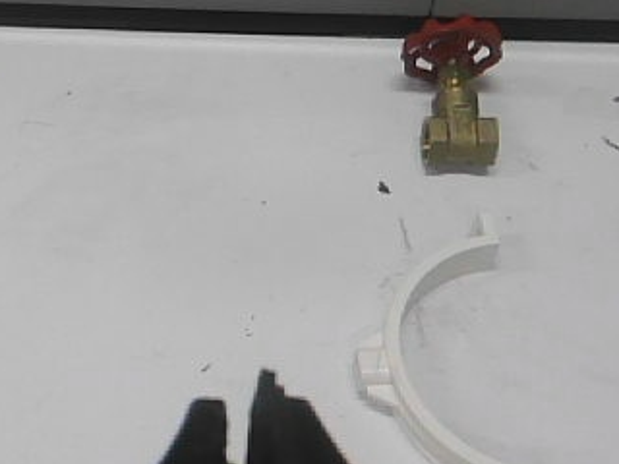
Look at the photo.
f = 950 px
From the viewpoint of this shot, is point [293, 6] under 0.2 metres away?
no
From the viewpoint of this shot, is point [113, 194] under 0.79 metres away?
yes
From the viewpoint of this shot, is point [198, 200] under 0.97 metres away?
yes
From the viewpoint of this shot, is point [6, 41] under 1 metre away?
yes
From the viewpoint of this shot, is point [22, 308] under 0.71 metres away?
yes
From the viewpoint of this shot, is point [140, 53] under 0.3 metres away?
no
